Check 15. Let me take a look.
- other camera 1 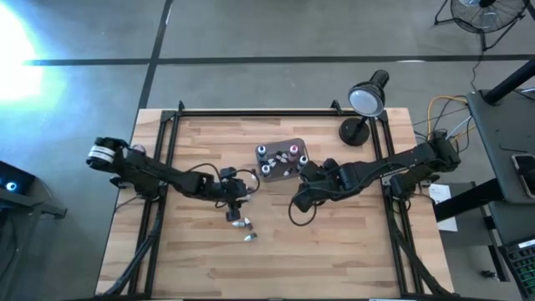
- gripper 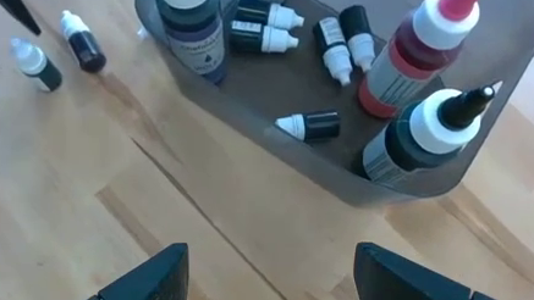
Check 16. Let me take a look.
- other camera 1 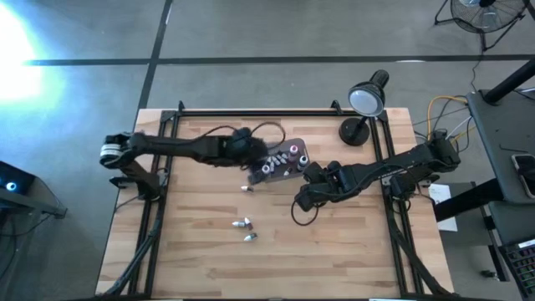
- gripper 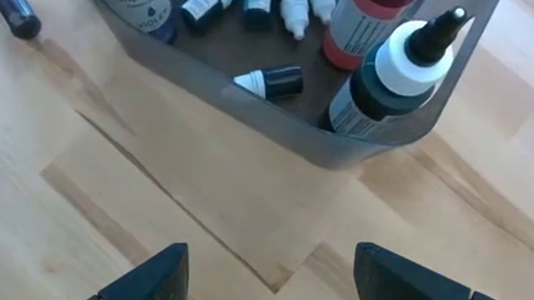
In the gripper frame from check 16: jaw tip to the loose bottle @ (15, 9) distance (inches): 9.9
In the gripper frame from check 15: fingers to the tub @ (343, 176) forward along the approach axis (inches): 4.6
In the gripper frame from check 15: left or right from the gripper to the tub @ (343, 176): right
